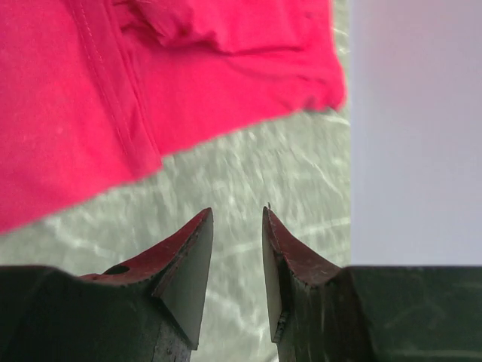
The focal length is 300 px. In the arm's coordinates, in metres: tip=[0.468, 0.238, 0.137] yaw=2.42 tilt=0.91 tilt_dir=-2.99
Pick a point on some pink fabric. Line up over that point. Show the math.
Pink fabric: at (114, 86)
Going straight down, the gripper lands at: (147, 176)
Error right in the picture ≈ -0.023 m
Error up in the picture ≈ 0.069 m
Picture right, in the arm's axes = (cos(yaw), sin(yaw)) = (cos(2.42), sin(2.42)) = (-0.751, 0.661)
Picture up, in the arm's axes = (-sin(yaw), cos(yaw)) = (-0.661, -0.751)
Move = error right × picture right + error up × picture up = -0.023 × (-0.751, 0.661) + 0.069 × (-0.661, -0.751) = (-0.028, -0.067) m
New position = tip + move = (0.468, 0.238) + (-0.028, -0.067) = (0.440, 0.171) m
Length of the move = √((-0.028)² + (-0.067)²) = 0.073 m
Lined up to begin with (within 0.02 m)? 0.073 ≥ 0.02, so no
